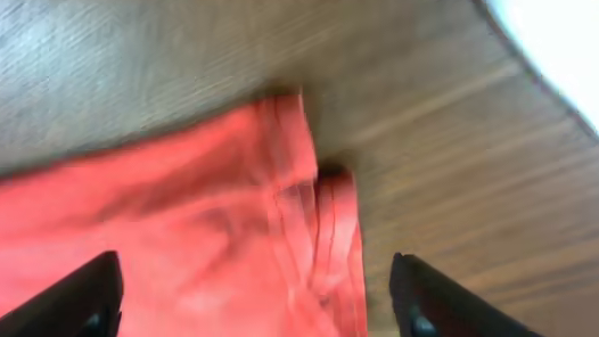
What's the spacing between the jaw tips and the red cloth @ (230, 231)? Estimated at 7.7 cm.
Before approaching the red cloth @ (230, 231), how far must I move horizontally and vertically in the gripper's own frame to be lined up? Move 1.6 cm left and 4.0 cm down.
